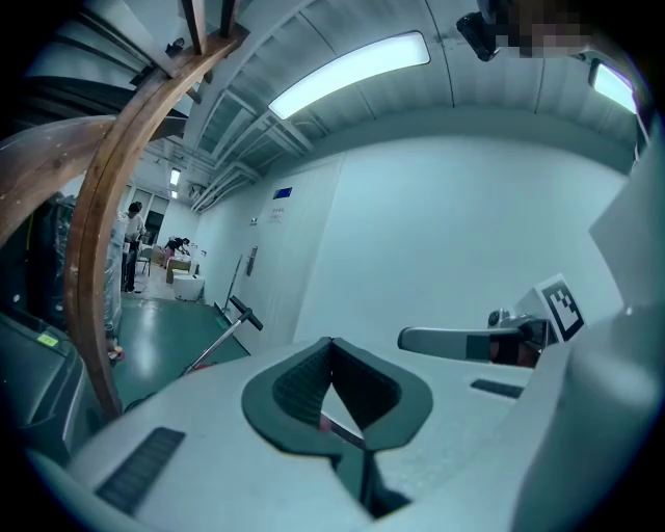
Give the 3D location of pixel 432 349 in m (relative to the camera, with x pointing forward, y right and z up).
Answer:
(0.105, 0.080, -0.069)

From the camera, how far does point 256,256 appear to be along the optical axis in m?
1.673

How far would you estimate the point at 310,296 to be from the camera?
116.3cm

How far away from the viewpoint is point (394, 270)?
87.8cm

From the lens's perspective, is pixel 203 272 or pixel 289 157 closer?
pixel 289 157

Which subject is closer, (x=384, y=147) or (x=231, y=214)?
(x=384, y=147)

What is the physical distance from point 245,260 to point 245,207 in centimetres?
100.1

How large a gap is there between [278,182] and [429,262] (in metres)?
1.846

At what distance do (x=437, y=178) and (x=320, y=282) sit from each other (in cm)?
106.9

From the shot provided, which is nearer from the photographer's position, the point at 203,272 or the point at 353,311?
the point at 353,311

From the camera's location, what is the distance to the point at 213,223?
10.656 ft

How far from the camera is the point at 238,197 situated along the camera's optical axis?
8.515ft

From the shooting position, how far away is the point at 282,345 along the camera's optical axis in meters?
1.219

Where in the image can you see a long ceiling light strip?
[349,72]

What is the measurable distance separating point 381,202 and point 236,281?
198.2 cm

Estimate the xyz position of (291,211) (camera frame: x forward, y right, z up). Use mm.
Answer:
(1497, -417, 529)

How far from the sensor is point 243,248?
1.988m

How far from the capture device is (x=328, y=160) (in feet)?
4.528
